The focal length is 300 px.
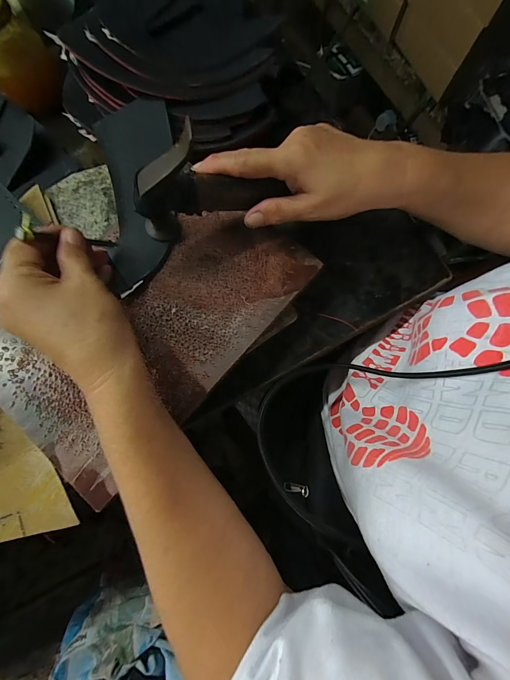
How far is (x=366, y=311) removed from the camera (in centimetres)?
30.6

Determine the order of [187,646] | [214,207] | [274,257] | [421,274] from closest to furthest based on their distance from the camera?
[187,646]
[214,207]
[274,257]
[421,274]

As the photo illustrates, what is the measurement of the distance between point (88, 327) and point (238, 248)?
0.503 ft

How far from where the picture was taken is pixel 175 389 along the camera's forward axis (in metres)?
0.26

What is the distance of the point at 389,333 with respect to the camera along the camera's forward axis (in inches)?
13.15

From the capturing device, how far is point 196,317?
0.881 feet

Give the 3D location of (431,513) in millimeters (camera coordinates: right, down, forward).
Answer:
(96, 95, 164)

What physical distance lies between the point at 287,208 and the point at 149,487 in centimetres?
22.4

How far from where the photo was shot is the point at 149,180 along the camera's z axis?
211 millimetres

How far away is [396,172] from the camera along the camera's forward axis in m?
0.23

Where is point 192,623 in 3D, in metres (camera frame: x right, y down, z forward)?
(-0.035, 0.158, 0.168)

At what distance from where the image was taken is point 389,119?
899 mm

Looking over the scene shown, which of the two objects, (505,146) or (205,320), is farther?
(505,146)

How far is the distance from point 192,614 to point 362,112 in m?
1.26

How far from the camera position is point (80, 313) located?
18.9 centimetres

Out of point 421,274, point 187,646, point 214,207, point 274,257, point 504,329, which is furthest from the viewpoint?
point 421,274

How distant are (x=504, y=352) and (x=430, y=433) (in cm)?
7.3

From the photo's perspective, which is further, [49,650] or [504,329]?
[49,650]

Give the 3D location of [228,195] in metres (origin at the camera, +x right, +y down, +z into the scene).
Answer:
(-0.022, -0.118, 0.246)

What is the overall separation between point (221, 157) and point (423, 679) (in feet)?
1.05

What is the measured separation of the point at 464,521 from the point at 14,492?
0.33 meters

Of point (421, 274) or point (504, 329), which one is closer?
point (504, 329)

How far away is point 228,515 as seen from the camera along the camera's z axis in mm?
214
